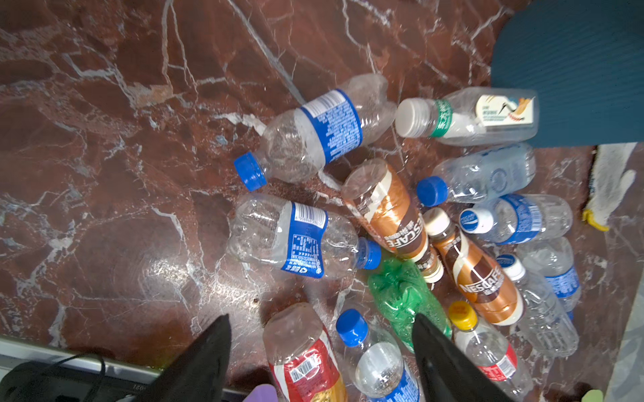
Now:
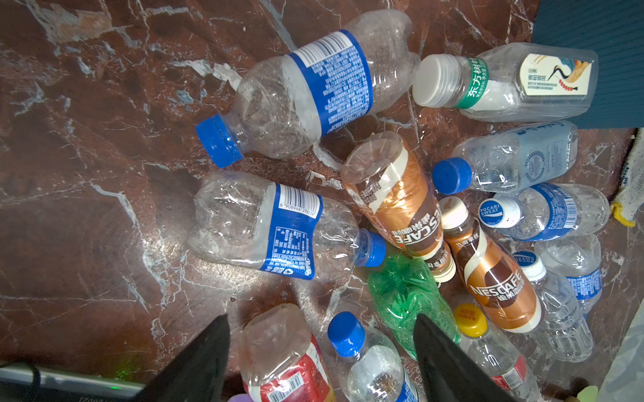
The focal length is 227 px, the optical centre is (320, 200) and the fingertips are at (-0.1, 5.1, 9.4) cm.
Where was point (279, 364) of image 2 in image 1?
[298, 347]
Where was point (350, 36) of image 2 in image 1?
[343, 93]
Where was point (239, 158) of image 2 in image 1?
[264, 183]
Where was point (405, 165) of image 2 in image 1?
[390, 184]
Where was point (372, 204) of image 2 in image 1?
[367, 215]
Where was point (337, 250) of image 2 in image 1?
[341, 255]
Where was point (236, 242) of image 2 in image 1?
[262, 246]
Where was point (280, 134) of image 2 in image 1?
[295, 164]
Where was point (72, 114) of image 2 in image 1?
[142, 156]
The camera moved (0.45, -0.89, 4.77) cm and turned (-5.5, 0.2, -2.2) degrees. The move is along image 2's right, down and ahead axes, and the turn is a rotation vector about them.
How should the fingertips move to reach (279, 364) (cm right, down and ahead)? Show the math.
In image 1: (298, 347)
Lens distortion: small
With the camera's turn undone = (298, 347) rotated by (5.5, -0.2, 2.2) degrees = (293, 317)
Shift in y = 317 − 364 = -47 px
Pixels from centre = 317 − 200 = 117 px
Depth = (focal length × move down − pixels from centre × move ahead) / shift = (227 × (-0.89) − 117 × 4.77) / (-47) = (-202.03 − 558.09) / (-47) = -760.12 / (-47) = 16.2 cm
Right of the camera ≈ -2.9 cm
Down from the camera ≈ 11.1 cm
Offset = (right, down, depth) − fingertips = (-2.9, 11.1, 16.2) − (-0.1, 5.1, 9.4) = (-2.8, 6.0, 6.8) cm
Between the fingers? no
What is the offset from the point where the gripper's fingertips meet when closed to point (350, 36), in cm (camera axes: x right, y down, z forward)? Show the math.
In image 1: (343, 93)
Lens distortion: small
With the camera's turn undone = (343, 93) rotated by (5.5, -0.2, 2.2) degrees = (348, 66)
Shift in y = 66 − 36 = 30 px
Pixels from centre = 66 − 200 = -134 px
Depth = (focal length × move down − pixels from centre × move ahead) / shift = (227 × (-0.89) − (-134) × 4.77) / 30 = (-202.03 − (-639.18)) / 30 = 437.15 / 30 = 14.6 cm
Right of the camera ≈ 1.9 cm
Down from the camera ≈ -9.9 cm
Offset = (right, down, depth) − fingertips = (1.9, -9.9, 14.6) − (-0.1, 5.1, 9.4) = (2.0, -15.0, 5.2) cm
Between the fingers? no
